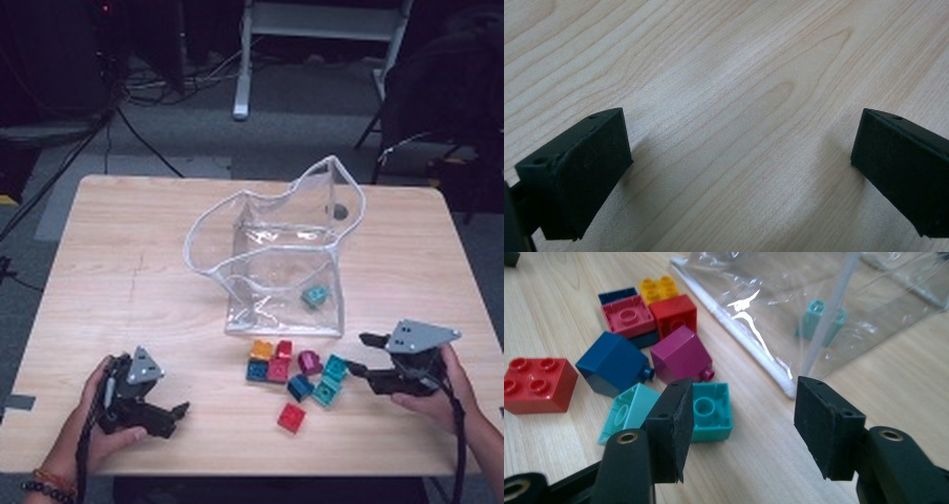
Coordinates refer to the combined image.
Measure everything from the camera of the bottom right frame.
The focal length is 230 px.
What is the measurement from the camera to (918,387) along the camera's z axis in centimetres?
19.4

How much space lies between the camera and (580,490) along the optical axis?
0.06 metres

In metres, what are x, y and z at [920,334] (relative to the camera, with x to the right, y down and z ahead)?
(0.201, -0.046, 0.234)

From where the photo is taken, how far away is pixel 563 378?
5.77 inches

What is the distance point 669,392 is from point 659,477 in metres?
0.03

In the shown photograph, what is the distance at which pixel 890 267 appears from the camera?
0.29 m

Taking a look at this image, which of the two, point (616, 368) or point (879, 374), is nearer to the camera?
point (616, 368)

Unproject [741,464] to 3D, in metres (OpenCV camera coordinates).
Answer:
(0.010, 0.054, 0.143)

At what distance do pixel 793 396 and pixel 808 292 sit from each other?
14.3 centimetres

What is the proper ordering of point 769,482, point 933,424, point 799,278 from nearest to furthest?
point 769,482 < point 933,424 < point 799,278

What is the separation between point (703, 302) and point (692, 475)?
0.511 ft

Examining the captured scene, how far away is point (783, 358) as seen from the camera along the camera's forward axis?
194 mm

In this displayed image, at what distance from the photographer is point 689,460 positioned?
0.14 metres

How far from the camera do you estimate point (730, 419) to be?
133mm

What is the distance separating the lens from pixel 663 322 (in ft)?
0.56

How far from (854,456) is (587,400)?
0.524 ft

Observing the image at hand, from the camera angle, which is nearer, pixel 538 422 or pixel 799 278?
pixel 538 422
